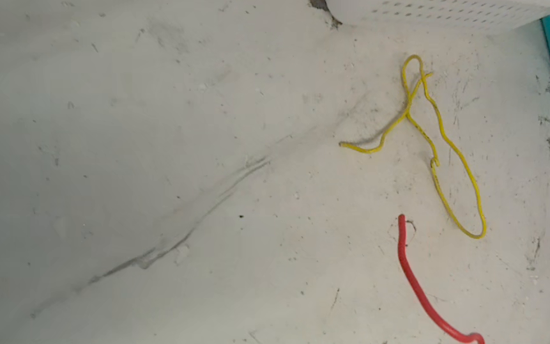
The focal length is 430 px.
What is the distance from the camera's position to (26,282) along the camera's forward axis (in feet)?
0.769

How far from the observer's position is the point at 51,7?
11.12 inches

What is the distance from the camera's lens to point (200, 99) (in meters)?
0.290

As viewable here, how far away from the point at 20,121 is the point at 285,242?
143mm

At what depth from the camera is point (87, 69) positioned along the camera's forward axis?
0.277 meters

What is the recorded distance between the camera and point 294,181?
11.44 inches

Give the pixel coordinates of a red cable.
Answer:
(421, 293)

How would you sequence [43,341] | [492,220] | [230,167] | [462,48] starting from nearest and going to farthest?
1. [43,341]
2. [230,167]
3. [492,220]
4. [462,48]

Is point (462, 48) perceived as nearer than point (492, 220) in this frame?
No

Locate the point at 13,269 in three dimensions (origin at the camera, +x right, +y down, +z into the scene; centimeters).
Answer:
(-11.6, 4.4, 23.5)

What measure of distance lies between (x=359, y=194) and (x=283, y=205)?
5.6 cm

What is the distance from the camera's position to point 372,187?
307 millimetres

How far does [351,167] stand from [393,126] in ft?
0.165

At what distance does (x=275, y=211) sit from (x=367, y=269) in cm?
7.2

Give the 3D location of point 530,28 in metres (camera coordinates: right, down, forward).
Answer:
(0.274, -0.147, 0.432)

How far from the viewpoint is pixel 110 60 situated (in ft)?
0.926

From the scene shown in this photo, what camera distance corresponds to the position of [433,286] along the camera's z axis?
296 millimetres

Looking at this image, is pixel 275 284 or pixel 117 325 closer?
pixel 117 325
